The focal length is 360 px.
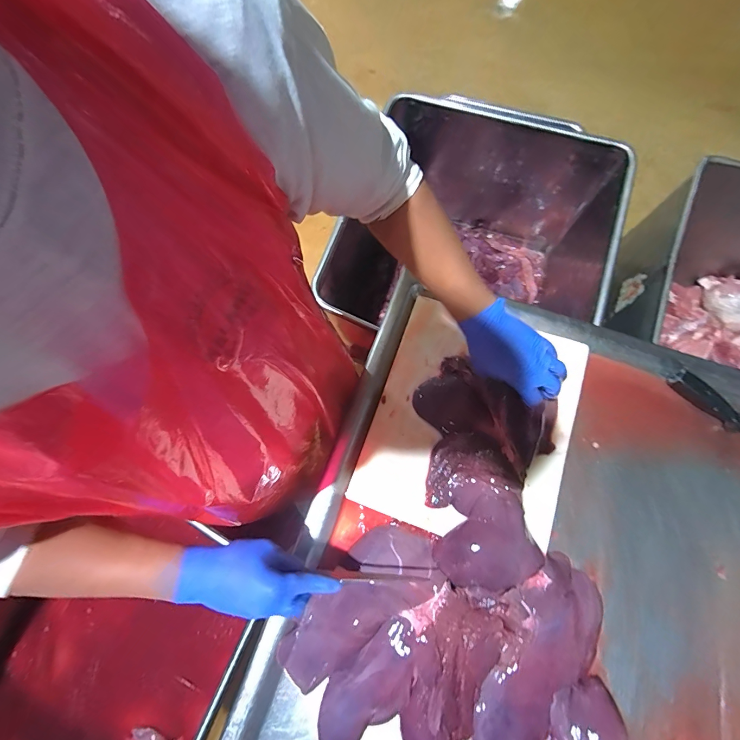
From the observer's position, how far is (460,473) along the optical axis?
0.541 metres

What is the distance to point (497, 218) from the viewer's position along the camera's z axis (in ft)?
4.382

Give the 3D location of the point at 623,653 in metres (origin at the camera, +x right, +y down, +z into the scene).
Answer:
(0.348, 0.390, 0.497)

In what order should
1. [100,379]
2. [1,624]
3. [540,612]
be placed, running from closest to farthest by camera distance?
[100,379], [540,612], [1,624]

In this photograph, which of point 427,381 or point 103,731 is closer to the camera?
point 427,381

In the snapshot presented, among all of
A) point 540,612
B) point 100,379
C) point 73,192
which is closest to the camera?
point 73,192

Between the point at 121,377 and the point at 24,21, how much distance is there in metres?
0.152

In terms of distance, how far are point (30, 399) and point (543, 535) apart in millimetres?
594

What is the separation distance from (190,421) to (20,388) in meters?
0.103

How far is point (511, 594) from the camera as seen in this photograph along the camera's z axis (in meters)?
0.498

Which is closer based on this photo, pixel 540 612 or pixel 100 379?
pixel 100 379

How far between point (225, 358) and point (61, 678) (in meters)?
1.218

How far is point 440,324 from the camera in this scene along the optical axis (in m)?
0.636

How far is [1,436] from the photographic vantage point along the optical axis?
0.185 metres

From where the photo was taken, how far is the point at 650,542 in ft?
1.806

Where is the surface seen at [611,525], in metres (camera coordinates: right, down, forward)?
(0.375, 0.242, 0.560)

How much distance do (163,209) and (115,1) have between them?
0.076 metres

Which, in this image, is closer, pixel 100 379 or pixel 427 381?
pixel 100 379

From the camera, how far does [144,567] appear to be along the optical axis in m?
0.388

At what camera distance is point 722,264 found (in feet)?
3.765

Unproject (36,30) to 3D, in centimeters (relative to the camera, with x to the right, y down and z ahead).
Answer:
(-11.9, -12.1, 12.9)

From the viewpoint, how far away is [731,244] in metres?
1.098

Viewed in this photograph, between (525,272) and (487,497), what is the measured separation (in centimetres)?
106.3
